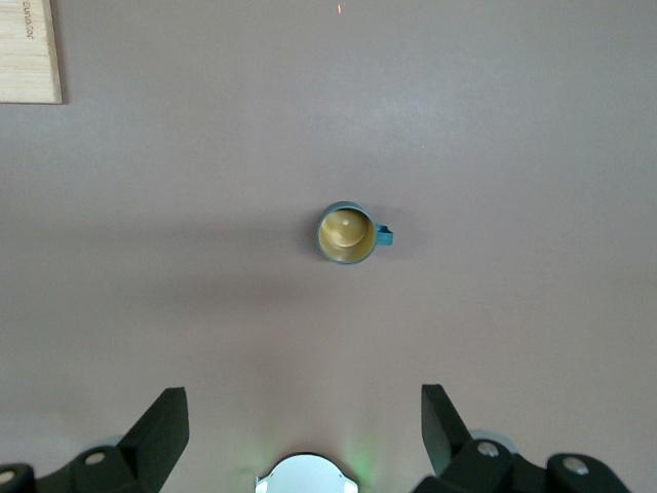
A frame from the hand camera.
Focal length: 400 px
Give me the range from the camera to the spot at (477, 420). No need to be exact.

0.70 m

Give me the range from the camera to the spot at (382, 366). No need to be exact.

0.68 m

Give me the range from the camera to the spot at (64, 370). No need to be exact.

0.69 m

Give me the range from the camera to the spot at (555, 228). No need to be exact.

0.63 m

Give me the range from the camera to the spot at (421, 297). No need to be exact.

0.65 m

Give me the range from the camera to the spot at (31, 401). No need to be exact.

0.71 m

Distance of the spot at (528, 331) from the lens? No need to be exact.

0.66 m

